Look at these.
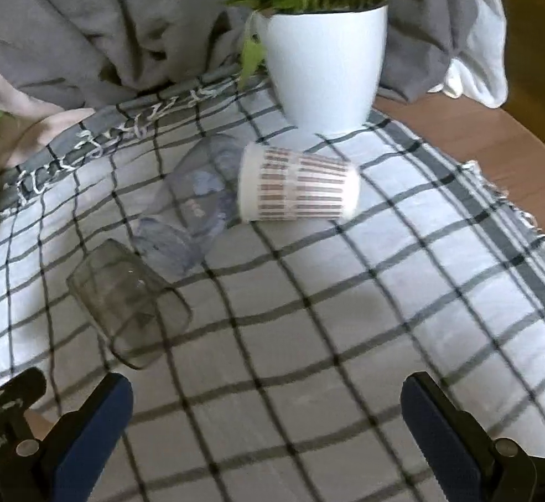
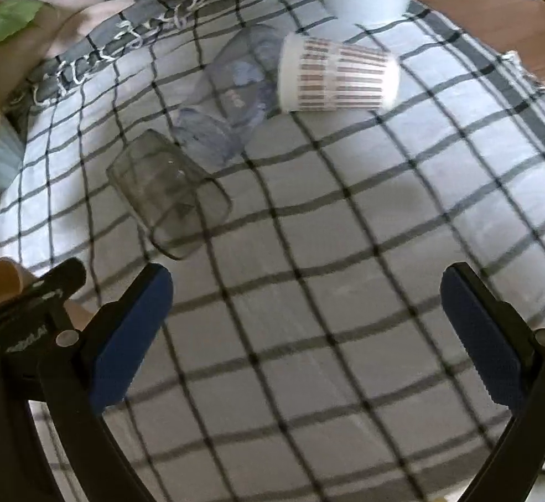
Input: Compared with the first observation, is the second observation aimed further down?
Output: yes
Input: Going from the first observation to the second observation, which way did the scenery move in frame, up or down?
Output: up
